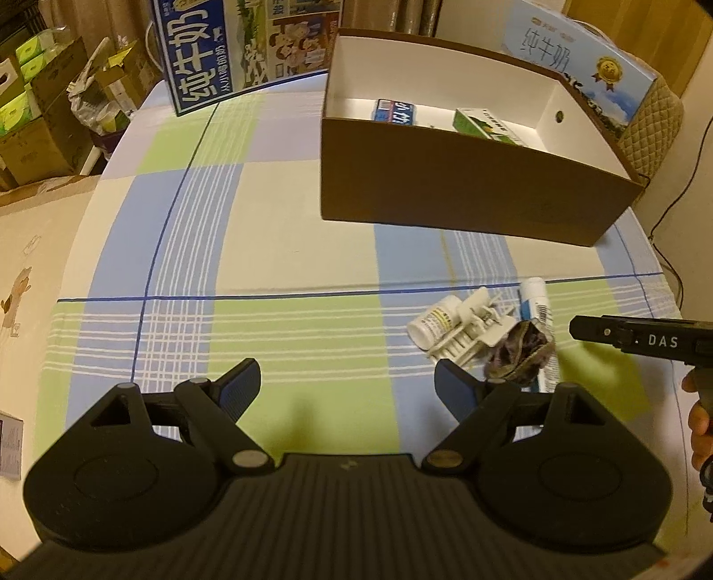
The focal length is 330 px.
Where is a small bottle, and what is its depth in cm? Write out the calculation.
Pixel: (427, 329)
Endpoints: (428, 309), (446, 334)
Span in pixels = sqrt((446 - 428)^2 + (334 - 309)^2) = 31 px
Real span: about 2.5 cm
Distance = focal length * real span / span in pixels = 330 * 2.5 / 31 = 26.6 cm
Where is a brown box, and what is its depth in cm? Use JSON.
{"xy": [563, 188], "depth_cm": 26.1}
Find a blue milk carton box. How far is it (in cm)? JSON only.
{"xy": [221, 49], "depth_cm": 35.3}
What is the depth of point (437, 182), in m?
0.28
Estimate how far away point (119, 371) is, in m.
0.23
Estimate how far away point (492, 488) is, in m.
0.05
